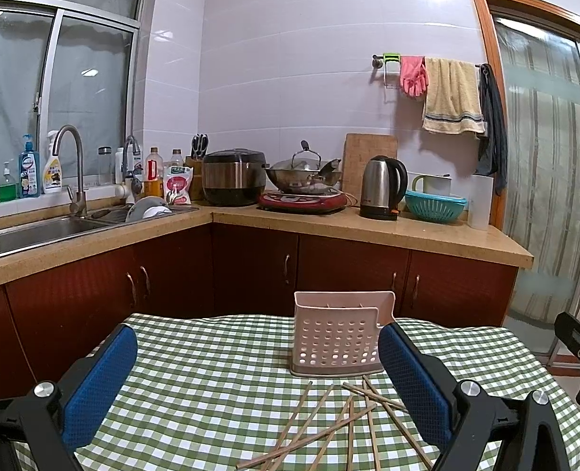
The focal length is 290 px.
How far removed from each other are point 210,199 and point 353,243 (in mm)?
650

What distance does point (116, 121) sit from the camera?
1.337 metres

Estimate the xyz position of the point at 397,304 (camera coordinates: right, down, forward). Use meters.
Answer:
(0.343, 0.214, 0.864)

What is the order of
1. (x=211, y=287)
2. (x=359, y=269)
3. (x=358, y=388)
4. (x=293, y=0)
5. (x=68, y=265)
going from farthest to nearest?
(x=293, y=0), (x=211, y=287), (x=359, y=269), (x=68, y=265), (x=358, y=388)

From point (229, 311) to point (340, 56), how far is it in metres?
1.348

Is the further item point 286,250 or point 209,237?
point 209,237

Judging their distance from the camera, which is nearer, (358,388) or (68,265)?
(358,388)

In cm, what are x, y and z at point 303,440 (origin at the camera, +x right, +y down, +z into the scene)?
(2.6, 27.8, 32.7)

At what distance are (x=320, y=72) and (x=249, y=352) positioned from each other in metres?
1.373

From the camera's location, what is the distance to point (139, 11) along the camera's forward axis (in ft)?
3.881

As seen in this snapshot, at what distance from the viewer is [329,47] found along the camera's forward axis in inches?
51.03

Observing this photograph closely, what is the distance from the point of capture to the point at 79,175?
0.929 metres

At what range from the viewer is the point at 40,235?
26.94 inches

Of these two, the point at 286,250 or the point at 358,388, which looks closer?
the point at 358,388

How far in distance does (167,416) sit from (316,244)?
68.9cm

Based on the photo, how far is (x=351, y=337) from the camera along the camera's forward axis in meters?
0.468

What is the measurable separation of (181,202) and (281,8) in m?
1.277

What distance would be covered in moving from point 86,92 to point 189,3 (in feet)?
3.051

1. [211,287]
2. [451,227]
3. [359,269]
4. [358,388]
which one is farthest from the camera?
[211,287]

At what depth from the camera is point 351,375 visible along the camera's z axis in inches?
19.04

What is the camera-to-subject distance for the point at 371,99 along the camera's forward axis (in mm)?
1283

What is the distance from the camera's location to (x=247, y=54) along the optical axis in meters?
1.483

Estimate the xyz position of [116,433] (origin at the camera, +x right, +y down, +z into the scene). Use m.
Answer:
(-0.240, 0.285, 0.288)
